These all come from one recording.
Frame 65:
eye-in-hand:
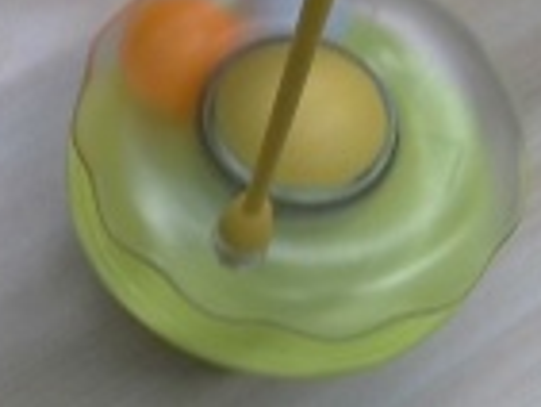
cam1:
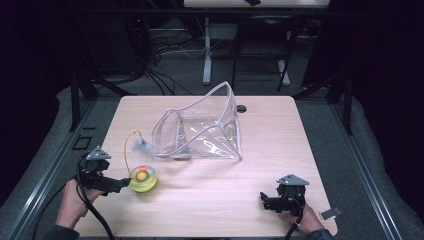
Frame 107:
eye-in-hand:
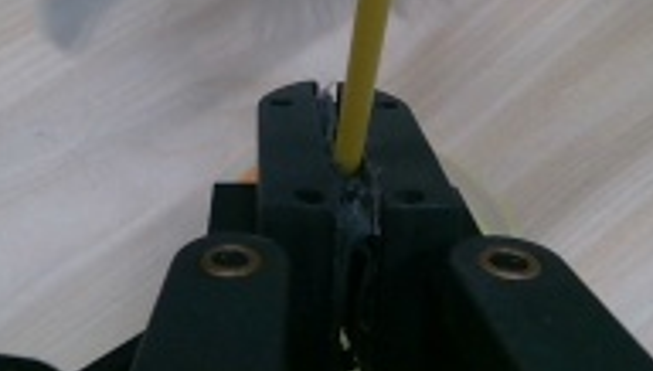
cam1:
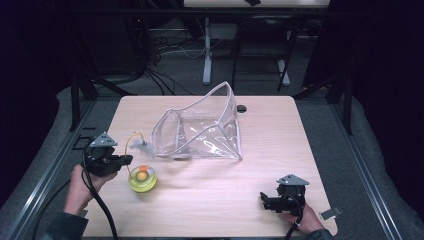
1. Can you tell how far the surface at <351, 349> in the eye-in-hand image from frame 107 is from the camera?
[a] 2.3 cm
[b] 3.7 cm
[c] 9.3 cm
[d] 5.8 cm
[c] 9.3 cm
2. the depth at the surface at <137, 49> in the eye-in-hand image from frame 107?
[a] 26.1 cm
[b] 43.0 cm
[a] 26.1 cm
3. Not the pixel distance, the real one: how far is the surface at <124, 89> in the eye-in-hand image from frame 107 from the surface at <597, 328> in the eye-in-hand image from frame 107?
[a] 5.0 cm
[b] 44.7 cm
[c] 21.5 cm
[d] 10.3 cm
[c] 21.5 cm
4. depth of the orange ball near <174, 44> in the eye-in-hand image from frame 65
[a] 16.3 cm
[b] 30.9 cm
[a] 16.3 cm
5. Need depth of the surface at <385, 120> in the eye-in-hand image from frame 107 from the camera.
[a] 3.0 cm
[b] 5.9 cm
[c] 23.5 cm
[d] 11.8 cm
[d] 11.8 cm
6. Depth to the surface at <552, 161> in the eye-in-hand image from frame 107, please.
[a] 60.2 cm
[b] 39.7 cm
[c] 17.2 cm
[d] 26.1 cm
[d] 26.1 cm
